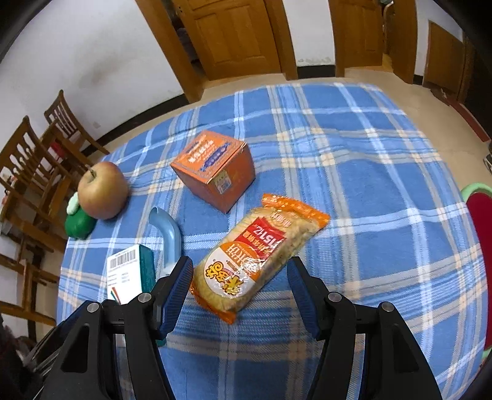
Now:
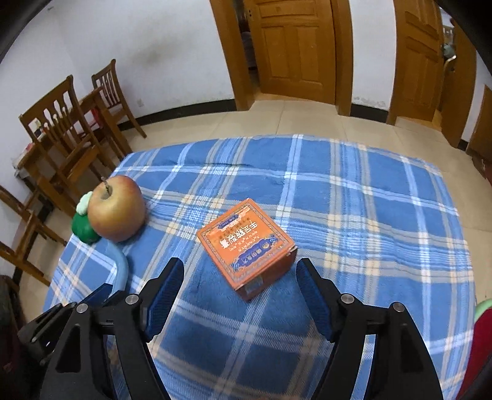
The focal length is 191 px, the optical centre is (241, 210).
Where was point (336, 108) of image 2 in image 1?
[284, 75]
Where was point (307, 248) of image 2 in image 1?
[264, 159]
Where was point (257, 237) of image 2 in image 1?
[215, 147]
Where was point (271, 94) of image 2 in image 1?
[218, 79]
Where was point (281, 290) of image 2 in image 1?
[252, 197]
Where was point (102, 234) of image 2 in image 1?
[95, 213]
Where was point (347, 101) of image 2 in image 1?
[292, 66]
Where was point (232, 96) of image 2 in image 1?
[181, 91]
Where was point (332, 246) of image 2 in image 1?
[286, 153]
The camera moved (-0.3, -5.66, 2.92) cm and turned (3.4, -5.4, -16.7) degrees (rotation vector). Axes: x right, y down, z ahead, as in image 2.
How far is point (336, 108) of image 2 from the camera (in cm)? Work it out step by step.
In image 1: (284, 75)
Lens distortion: too large to triangulate
Depth ≈ 134.9 cm
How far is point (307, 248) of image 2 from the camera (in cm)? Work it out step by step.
In image 1: (264, 159)
Lens distortion: small
With the camera's turn undone = (264, 159) rotated by (-3.4, 5.4, 16.7) degrees = (294, 181)
Shift in y = 181 − 248 = -67 px
Pixels from centre = 181 − 210 = -29 px
Depth = (focal length × move down − pixels from centre × move ahead) / shift = (191 × (-5.66) − (-29) × 2.92) / (-67) = (-1081.06 − (-84.68)) / (-67) = -996.38 / (-67) = 14.9 cm
